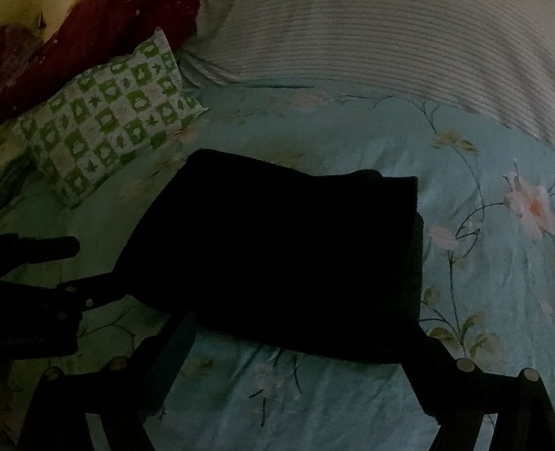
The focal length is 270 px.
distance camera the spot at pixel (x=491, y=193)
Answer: 22.7 cm
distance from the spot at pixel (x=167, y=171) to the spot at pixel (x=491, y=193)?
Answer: 41.6 cm
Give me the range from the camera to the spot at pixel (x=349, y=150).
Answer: 30.8 cm
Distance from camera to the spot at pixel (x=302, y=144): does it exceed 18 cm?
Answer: yes
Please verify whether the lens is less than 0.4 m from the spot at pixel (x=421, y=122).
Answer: yes
